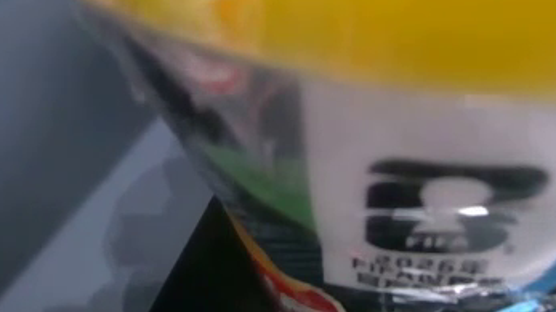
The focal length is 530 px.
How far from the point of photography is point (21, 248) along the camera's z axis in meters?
0.27

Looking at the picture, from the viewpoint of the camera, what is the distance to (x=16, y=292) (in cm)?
25.6

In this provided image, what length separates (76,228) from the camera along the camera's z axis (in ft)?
0.88

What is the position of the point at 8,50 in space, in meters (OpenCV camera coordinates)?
(-0.152, -0.061, 0.322)

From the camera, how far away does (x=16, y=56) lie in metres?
0.32

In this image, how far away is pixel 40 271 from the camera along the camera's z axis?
0.26 m

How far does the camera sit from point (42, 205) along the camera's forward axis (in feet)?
0.91

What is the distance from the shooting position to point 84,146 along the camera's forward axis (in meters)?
0.29

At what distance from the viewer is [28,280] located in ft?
0.85

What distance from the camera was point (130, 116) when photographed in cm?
29.8
